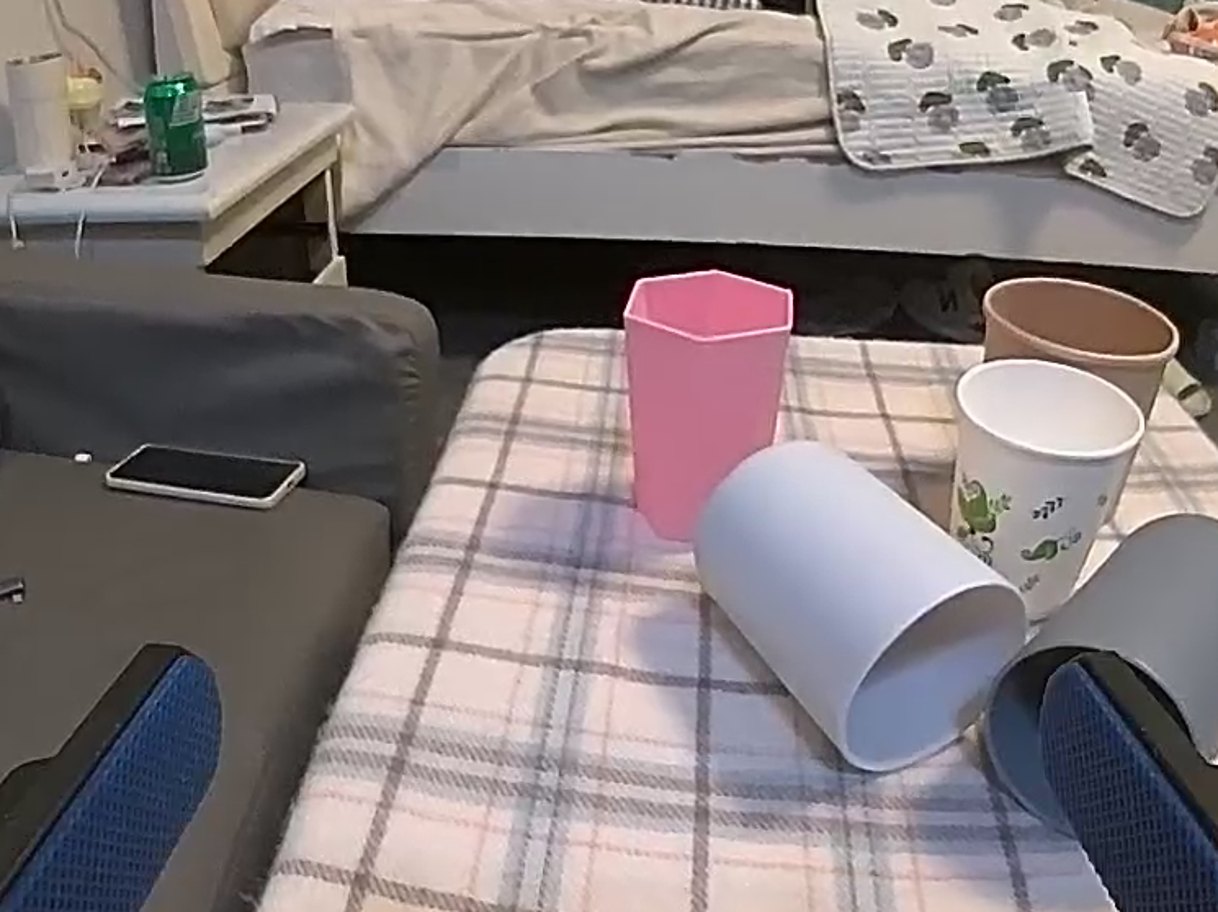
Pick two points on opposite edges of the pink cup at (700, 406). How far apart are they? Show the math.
Actual size ≈ 5.6 cm
Endpoints: (630, 406), (777, 406)
Size in pixels = 777 − 630 = 147 px
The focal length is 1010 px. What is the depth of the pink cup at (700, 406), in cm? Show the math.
Depth = focal length × actual size / size in pixels = 1010 × 5.6 / 147 = 38.5 cm
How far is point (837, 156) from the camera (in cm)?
144.2
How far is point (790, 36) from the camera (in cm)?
142.8
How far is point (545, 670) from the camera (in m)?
0.333
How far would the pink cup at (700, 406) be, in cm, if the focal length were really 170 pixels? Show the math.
Depth = focal length × actual size / size in pixels = 170 × 5.6 / 147 = 6.5 cm
